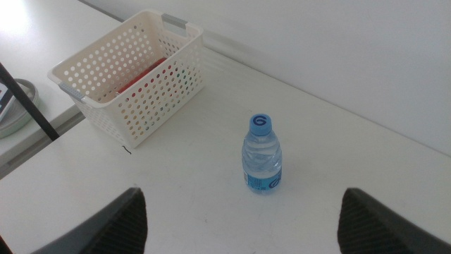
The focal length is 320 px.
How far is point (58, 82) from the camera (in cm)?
58.0
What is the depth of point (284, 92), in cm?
70.0
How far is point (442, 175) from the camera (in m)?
0.544
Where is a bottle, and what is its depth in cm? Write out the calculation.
Position in the image: (263, 155)
Edges: (242, 152), (281, 152)
Apparent size = 281 - 242 = 39 px
Real size ≈ 6.1 cm
Depth = focal length * real size / apparent size = 320 * 6.1 / 39 = 50.1 cm
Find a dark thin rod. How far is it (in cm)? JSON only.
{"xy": [29, 102], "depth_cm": 59.2}
